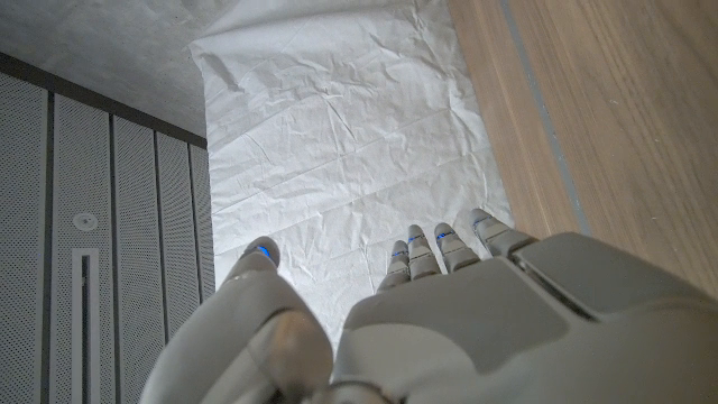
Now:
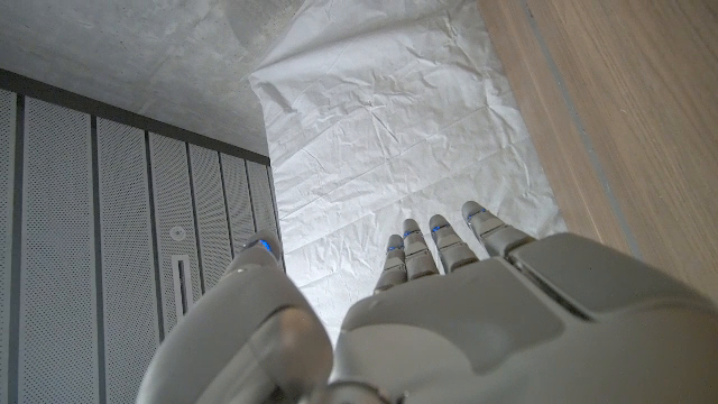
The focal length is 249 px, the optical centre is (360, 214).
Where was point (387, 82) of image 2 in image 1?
[346, 70]
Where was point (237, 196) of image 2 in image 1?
[174, 184]
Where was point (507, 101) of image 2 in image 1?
[470, 105]
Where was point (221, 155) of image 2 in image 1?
[158, 135]
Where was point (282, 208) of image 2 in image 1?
[216, 200]
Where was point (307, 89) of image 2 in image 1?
[258, 66]
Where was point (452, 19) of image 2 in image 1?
[419, 10]
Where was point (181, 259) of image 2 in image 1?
[86, 254]
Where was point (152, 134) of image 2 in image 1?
[58, 96]
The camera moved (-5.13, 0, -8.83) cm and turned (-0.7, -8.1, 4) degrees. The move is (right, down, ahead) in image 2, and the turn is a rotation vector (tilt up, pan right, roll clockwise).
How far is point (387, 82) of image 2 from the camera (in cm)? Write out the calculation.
In image 1: (346, 70)
Lens distortion: small, but non-square pixels can throw off triangulation
Depth ≈ 78.3 cm
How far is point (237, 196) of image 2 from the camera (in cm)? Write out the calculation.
In image 1: (174, 184)
Lens distortion: small
Corrected for the turn = (174, 184) rotated by (0.7, 8.1, -4) degrees = (222, 194)
Disparity in x = 222 - 237 = -15 px
Pixels from centre = 222 - 360 = -138 px
Depth = (focal length * move right - pixels from centre * move ahead) / disparity = (249 * (-5.13) - (-138) * (-8.83)) / (-15) = (-1277.37 - 1218.54) / (-15) = -2495.91 / (-15) = 166.4 cm
